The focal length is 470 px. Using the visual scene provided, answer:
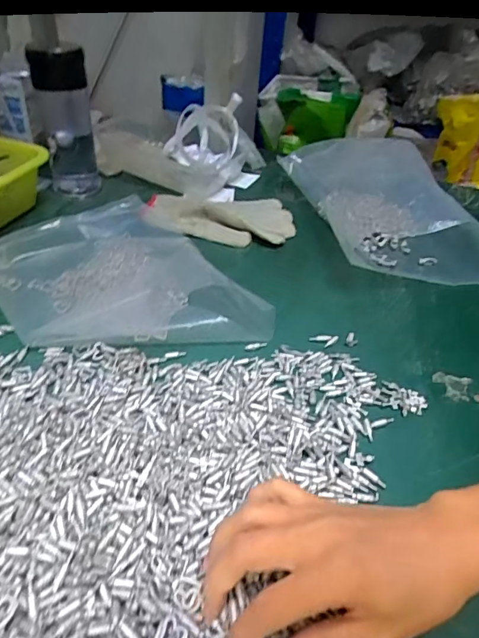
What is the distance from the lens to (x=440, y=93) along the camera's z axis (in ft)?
5.073

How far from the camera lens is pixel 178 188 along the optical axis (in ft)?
2.401

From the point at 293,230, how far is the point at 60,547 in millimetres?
454

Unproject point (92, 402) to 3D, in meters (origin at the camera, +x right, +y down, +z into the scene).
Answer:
(-0.114, 0.065, 0.363)

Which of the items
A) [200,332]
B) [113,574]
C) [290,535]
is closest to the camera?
[290,535]

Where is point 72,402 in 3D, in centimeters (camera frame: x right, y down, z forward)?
(-12.8, 6.4, 36.0)

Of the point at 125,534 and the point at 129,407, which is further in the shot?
the point at 129,407

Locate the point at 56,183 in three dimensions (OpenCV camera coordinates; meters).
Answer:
(-0.266, -0.196, 0.680)

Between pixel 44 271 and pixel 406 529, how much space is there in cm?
43.6

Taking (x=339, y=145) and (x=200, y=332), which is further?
(x=339, y=145)

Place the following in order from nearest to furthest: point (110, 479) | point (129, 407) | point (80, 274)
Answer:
point (110, 479), point (129, 407), point (80, 274)

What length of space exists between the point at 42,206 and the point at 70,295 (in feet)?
0.799

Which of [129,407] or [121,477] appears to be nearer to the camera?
[121,477]

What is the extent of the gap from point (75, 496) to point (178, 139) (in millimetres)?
591

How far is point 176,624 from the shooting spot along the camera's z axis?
0.812ft

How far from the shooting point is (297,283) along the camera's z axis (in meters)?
0.542

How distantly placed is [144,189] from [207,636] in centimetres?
59.8

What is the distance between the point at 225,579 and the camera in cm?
23.5

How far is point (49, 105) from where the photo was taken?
64.2 cm

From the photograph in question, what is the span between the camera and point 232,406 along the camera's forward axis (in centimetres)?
36.9

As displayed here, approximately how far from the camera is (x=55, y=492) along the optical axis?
11.75 inches

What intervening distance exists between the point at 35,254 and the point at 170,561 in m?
0.396

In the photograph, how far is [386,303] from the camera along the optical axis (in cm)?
50.1
